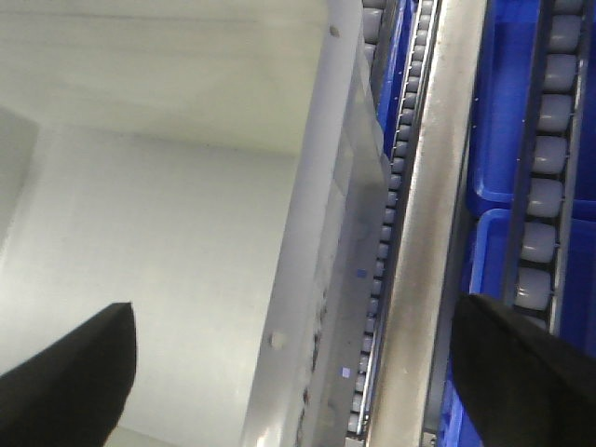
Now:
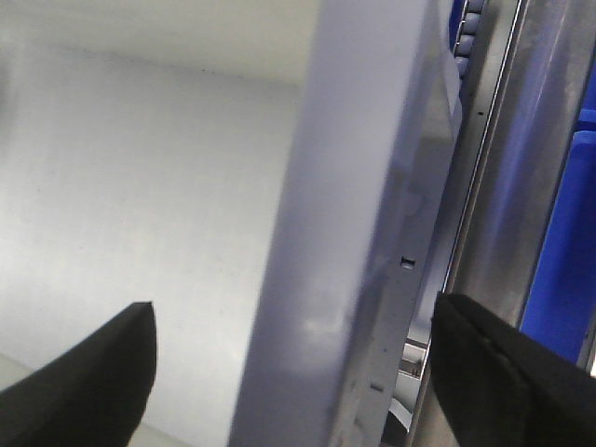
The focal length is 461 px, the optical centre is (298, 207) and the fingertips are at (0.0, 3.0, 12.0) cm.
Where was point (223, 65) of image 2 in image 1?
[224, 138]
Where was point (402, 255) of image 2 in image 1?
[357, 269]
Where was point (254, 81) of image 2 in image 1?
[245, 151]
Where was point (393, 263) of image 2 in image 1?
[350, 276]
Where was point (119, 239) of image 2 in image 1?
[132, 276]
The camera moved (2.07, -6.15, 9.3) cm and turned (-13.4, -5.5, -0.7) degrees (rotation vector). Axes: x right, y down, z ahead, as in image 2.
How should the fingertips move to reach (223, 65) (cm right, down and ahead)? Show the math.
In image 1: (224, 138)
Lens distortion: small
With the camera's turn undone = (224, 138) rotated by (13.4, 5.5, 0.7) degrees = (267, 22)
Disparity in x = 267 - 223 = 44 px
Pixels from centre = 267 - 298 = -31 px
Depth = (focal length * move right - pixels from centre * move ahead) / disparity = (461 * 2.07 - (-31) * 9.3) / 44 = (954.27 - (-288.3)) / 44 = 1242.57 / 44 = 28.2 cm
Right of the camera = (x - centre x) * depth / focal length = (223 - 298) * 28.2 / 461 = -4.6 cm
Down from the camera = (y - centre y) * depth / focal length = (65 - 207) * 28.2 / 461 = -8.7 cm
From the fingertips = (right, down, depth) - fingertips = (-4.6, -8.7, 28.2) - (0.0, 3.0, 12.0) = (-4.6, -11.7, 16.2) cm
Between the fingers? no
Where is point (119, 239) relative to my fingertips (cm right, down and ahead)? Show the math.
In image 1: (132, 276)
Lens distortion: small
With the camera's turn undone = (132, 276) rotated by (13.4, 5.5, 0.7) degrees = (181, 165)
Disparity in y = 165 - 239 = -74 px
Pixels from centre = 165 - 207 = -42 px
Depth = (focal length * move down - pixels from centre * move ahead) / disparity = (461 * (-6.15) - (-42) * 9.3) / (-74) = (-2835.15 - (-390.6)) / (-74) = -2444.55 / (-74) = 33.0 cm
Right of the camera = (x - centre x) * depth / focal length = (119 - 298) * 33.0 / 461 = -12.8 cm
Down from the camera = (y - centre y) * depth / focal length = (239 - 207) * 33.0 / 461 = 2.3 cm
From the fingertips = (right, down, depth) - fingertips = (-12.8, 2.3, 33.0) - (0.0, 3.0, 12.0) = (-12.8, -0.7, 21.0) cm
Between the fingers? no
